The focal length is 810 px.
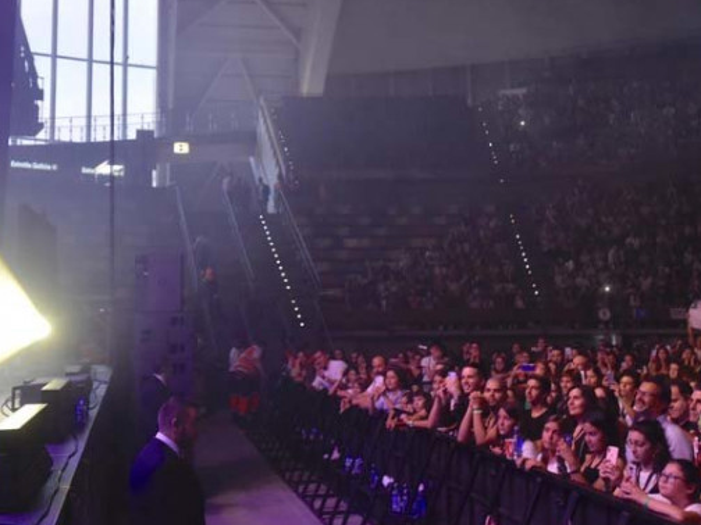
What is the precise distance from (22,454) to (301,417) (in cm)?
773

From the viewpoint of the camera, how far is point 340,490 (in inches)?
331

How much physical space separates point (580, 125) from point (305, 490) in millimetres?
18221

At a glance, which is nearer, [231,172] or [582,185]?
[582,185]

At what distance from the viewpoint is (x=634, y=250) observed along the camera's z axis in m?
19.9

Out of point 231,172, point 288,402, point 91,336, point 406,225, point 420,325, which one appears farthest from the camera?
point 231,172

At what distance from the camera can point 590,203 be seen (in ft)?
70.6

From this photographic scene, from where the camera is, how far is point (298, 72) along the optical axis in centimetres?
2701

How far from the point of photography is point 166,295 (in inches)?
449

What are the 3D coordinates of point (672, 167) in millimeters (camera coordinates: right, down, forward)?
(8499, -2542, 22279)

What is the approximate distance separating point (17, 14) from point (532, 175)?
15.0 m

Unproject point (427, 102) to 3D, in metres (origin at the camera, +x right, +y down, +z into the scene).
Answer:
(2.30, -4.85, 24.62)

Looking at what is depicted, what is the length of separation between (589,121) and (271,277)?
11.7 metres

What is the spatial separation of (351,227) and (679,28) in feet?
41.0

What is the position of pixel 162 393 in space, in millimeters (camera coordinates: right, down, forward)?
(-2234, 1556, 9476)

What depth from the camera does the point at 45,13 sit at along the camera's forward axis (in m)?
28.6

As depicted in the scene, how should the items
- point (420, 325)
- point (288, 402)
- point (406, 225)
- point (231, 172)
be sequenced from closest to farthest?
point (288, 402)
point (420, 325)
point (406, 225)
point (231, 172)

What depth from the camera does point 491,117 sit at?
24.4 m

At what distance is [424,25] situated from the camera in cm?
2479

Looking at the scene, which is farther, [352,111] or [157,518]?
[352,111]

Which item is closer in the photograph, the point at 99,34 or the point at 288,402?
the point at 288,402

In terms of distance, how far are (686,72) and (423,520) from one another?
74.4 ft

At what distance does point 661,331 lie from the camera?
17130mm
